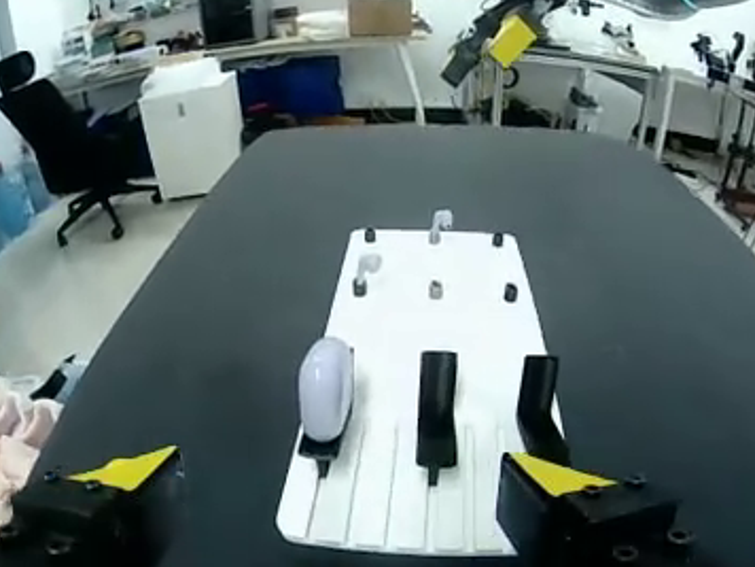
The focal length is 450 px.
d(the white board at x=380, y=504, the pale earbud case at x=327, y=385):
71 millimetres
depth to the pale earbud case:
221 millimetres
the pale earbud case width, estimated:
29 millimetres
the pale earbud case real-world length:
56 millimetres
